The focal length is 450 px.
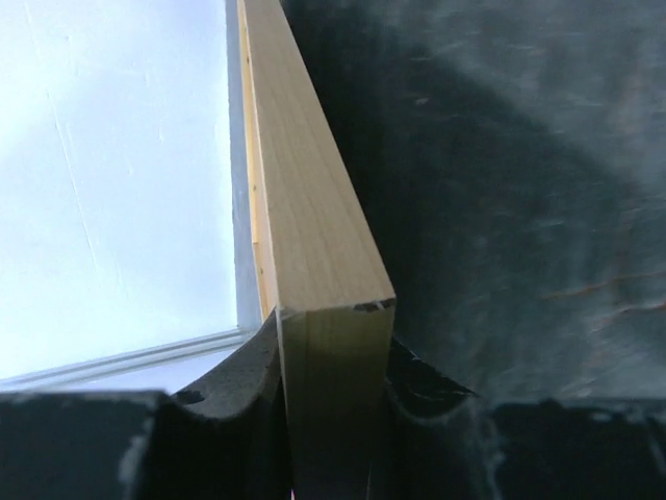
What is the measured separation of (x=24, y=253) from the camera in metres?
0.717

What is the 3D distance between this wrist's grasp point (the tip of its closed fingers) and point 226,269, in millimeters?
760

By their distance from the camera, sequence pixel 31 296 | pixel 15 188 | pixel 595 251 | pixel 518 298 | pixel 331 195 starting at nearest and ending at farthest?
pixel 331 195 < pixel 595 251 < pixel 518 298 < pixel 15 188 < pixel 31 296

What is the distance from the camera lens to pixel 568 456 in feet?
0.100

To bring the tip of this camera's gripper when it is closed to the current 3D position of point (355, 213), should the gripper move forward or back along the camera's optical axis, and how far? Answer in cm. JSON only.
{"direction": "back", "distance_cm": 6.0}

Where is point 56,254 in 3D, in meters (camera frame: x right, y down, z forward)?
(-0.455, 0.008, 0.736)

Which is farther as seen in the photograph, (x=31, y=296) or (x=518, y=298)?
(x=31, y=296)

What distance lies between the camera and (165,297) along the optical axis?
869 mm

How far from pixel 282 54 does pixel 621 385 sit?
15.8 centimetres

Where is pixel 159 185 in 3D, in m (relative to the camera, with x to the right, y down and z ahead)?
(-0.284, -0.105, 0.736)

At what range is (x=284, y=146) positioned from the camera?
0.109m

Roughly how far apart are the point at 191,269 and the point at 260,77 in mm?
758

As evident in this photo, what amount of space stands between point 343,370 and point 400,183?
18.6cm

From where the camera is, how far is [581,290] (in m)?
0.152

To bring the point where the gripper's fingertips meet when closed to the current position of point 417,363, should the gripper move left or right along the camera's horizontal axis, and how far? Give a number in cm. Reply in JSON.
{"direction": "right", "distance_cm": 1.9}

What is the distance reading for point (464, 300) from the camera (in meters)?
0.213

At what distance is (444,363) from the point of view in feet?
0.783

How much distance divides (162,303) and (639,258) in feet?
2.825

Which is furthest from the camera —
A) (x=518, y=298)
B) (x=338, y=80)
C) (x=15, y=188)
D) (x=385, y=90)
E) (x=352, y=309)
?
(x=15, y=188)

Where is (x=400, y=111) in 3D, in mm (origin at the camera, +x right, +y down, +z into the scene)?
(35, -73, 237)

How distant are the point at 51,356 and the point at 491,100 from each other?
933 mm

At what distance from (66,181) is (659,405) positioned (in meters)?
0.783

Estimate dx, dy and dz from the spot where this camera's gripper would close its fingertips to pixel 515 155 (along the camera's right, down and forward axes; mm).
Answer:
(71, -55, 21)

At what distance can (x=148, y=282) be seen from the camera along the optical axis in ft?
2.740

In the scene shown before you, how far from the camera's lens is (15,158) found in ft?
2.083

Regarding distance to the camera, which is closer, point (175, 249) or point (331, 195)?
point (331, 195)

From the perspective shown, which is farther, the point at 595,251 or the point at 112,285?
the point at 112,285
